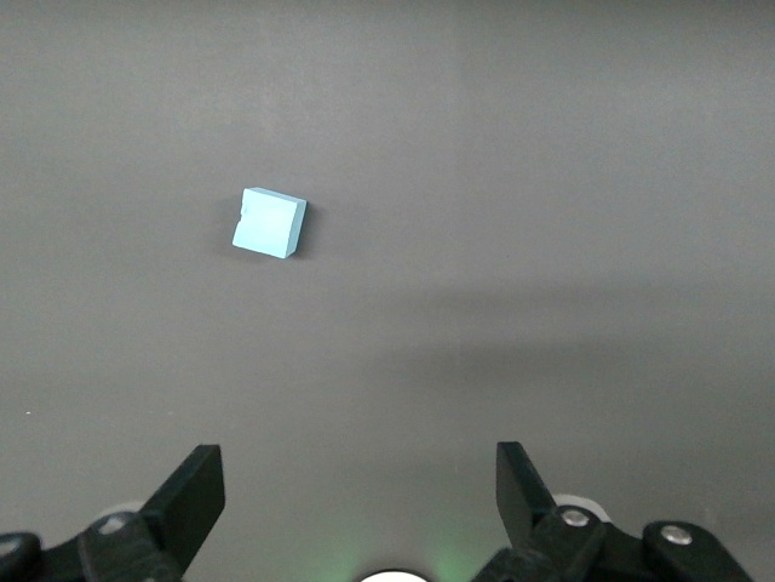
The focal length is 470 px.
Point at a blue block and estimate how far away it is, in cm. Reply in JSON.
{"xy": [273, 215], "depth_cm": 49.7}
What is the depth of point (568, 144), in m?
0.536
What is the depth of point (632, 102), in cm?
52.6
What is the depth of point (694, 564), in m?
0.089
